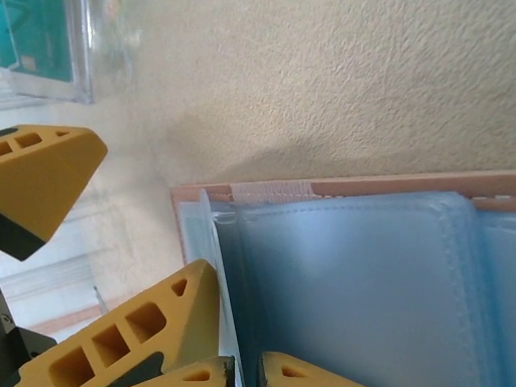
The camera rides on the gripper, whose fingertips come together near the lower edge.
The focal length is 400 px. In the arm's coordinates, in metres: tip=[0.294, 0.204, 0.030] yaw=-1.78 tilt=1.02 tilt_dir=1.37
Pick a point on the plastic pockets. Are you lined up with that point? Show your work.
Plastic pockets: at (358, 292)
Where the gripper would land if it went straight down: (298, 347)
Offset right in the picture ≈ 0.016 m
Offset up in the picture ≈ 0.027 m
Picture right, in the arm's axes = (cos(yaw), sin(yaw)) = (cos(-1.78), sin(-1.78)) = (-0.208, -0.978)
Picture up, in the arm's axes = (-sin(yaw), cos(yaw)) = (0.978, -0.208)
Move = offset right × picture right + offset up × picture up = 0.016 × (-0.208, -0.978) + 0.027 × (0.978, -0.208) = (0.023, -0.021) m
Target = tip + move = (0.294, 0.204) + (0.023, -0.021) = (0.317, 0.183) m
Distance to move = √(0.023² + (-0.021)²) = 0.031 m
Lined up (within 0.02 m)? 0.031 ≥ 0.02, so no
